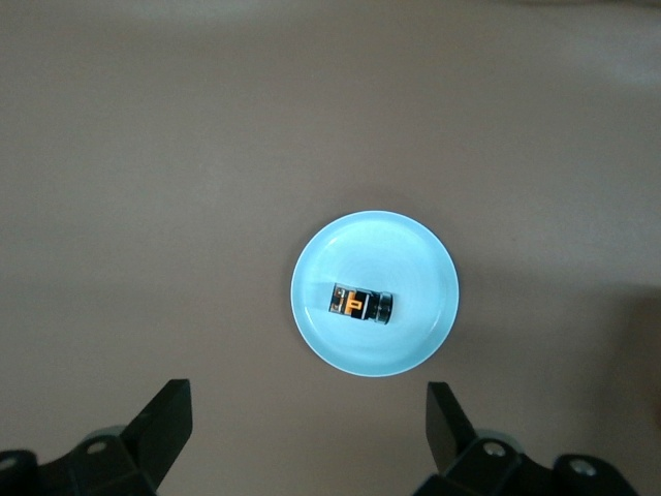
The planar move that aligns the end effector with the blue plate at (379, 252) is 0.062 metres right and 0.036 metres up.
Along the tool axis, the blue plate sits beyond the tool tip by 0.297 metres.
